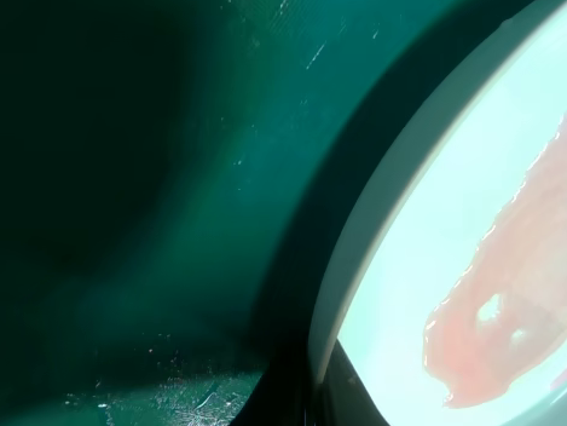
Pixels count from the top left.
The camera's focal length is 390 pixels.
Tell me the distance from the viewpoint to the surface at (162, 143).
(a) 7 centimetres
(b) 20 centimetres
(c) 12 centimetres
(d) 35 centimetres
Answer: a
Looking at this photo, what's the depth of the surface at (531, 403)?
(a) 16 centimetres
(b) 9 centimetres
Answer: a
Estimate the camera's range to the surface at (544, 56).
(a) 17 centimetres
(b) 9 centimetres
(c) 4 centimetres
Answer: b
